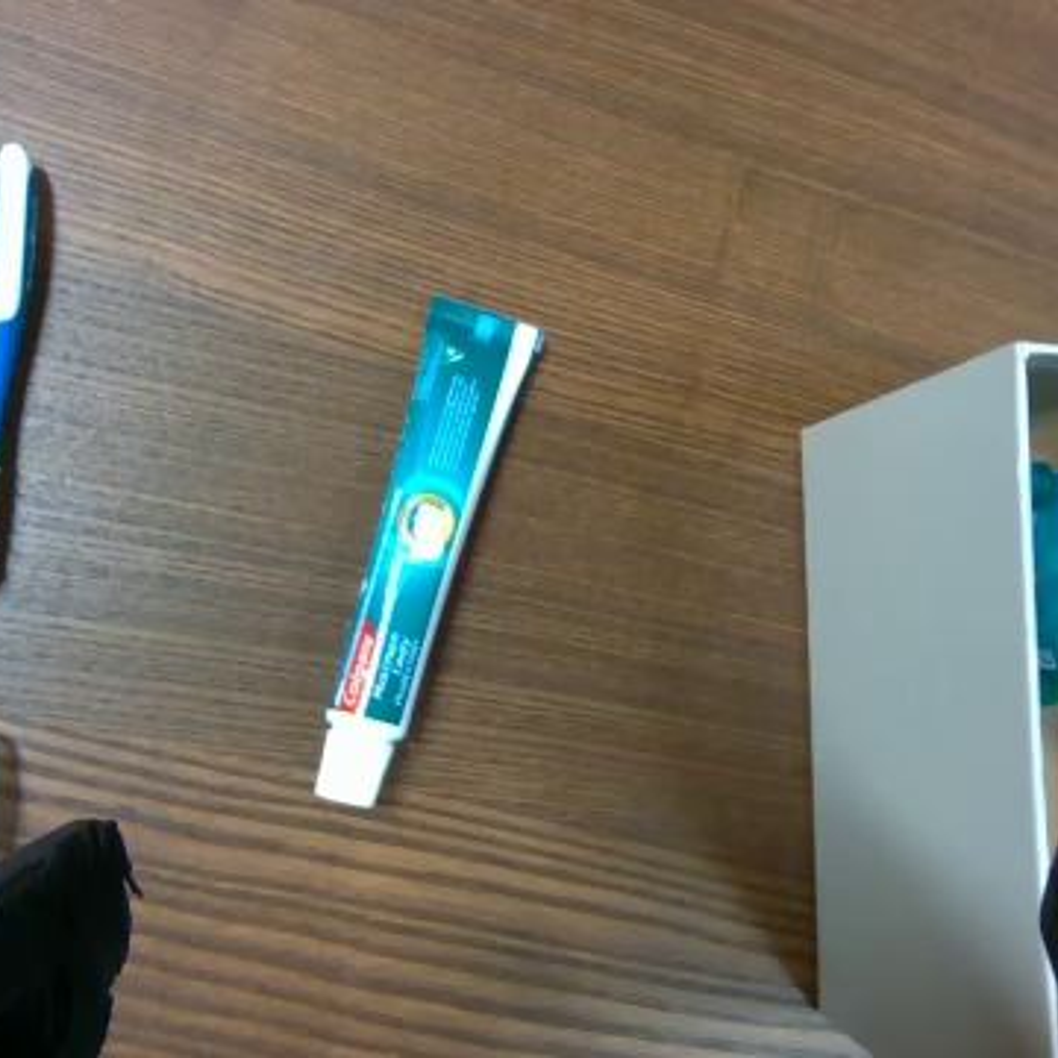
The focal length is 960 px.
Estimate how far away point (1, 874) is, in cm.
7.8
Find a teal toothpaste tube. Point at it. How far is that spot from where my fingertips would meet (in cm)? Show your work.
Where the fingertips would meet: pixel (583, 869), depth ≈ 9.5 cm
Teal toothpaste tube: pixel (477, 348), depth ≈ 27.6 cm
Ahead = object depth - fingertip depth = 27.6 - 9.5 = 18.1 cm
Right of the fingertips ≈ -3.3 cm
Down from the fingertips ≈ -8.7 cm
Straight-line distance = sqrt(ahead^2 + right^2 + down^2) = sqrt(18.1^2 + (-3.3)^2 + (-8.7)^2) = 20.4 cm
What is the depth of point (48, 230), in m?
0.255
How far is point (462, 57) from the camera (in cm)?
29.4
